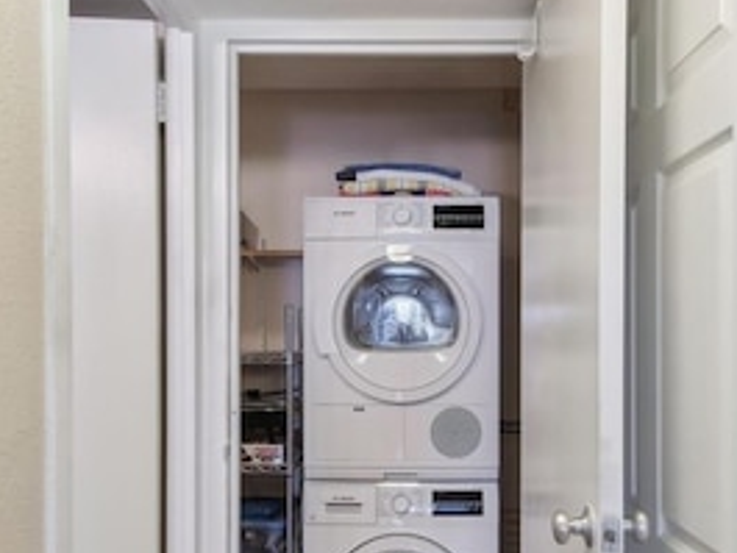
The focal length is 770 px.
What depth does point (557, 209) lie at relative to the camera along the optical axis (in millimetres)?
1489

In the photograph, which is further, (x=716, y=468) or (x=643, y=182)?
(x=643, y=182)

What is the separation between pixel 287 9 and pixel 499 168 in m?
1.41

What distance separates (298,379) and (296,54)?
3.84 feet

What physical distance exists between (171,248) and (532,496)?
1069mm

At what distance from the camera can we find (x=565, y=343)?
139cm

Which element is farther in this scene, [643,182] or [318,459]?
[318,459]

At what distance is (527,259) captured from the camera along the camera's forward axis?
1.90 metres

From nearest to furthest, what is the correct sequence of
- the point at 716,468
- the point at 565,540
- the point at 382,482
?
the point at 716,468, the point at 565,540, the point at 382,482

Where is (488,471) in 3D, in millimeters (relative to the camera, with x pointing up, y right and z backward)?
(-646, 400, -2503)

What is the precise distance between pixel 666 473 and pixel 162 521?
1.28 m

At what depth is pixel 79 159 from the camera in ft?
6.20

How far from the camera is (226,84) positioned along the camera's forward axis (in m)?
2.10

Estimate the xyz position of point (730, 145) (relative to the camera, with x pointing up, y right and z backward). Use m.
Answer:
(0.17, 0.48, -1.00)

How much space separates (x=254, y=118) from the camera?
3229mm

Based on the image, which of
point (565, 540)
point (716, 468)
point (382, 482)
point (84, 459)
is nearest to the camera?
point (716, 468)

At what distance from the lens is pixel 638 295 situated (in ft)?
4.61

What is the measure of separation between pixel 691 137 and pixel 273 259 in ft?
7.22

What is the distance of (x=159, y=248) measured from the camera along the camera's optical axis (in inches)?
77.1

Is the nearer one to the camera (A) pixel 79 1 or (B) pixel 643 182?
(B) pixel 643 182

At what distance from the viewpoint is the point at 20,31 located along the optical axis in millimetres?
1111

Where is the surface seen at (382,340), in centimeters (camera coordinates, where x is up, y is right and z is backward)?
(-22, 5, -258)

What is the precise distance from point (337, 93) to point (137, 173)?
4.92ft
